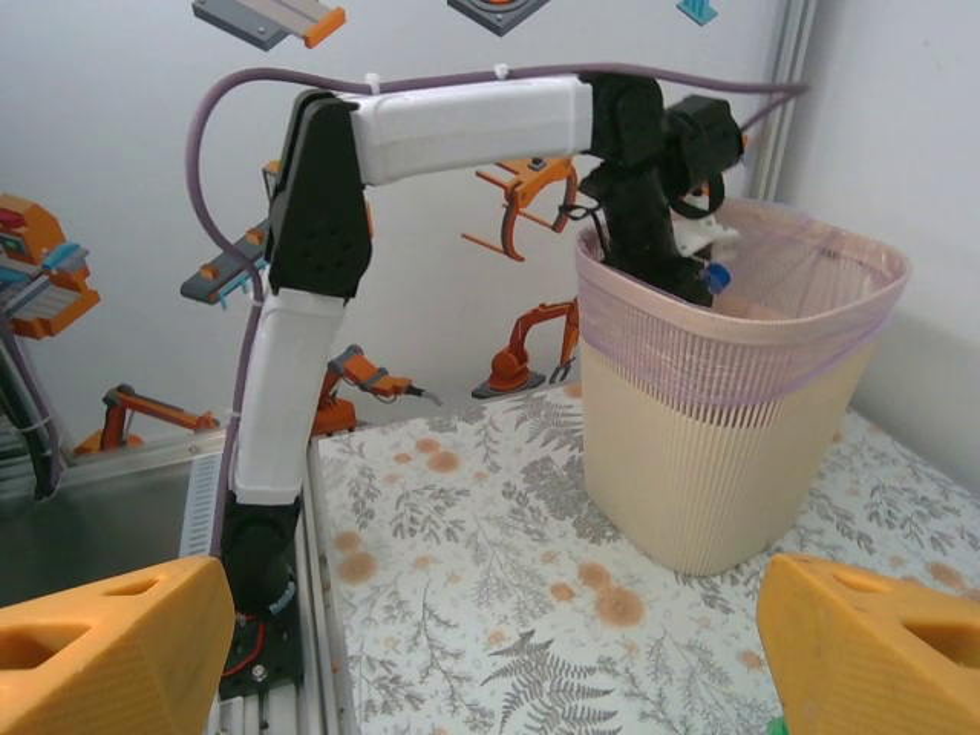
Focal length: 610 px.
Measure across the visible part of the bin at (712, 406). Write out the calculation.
True size ≈ 36.9 cm
Edges: (618, 525), (768, 205)
Size in pixels = √((768 − 618)² + (525 − 205)²) = 353 px
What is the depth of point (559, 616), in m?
0.569
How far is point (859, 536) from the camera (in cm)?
63.5
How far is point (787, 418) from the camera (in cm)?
49.1
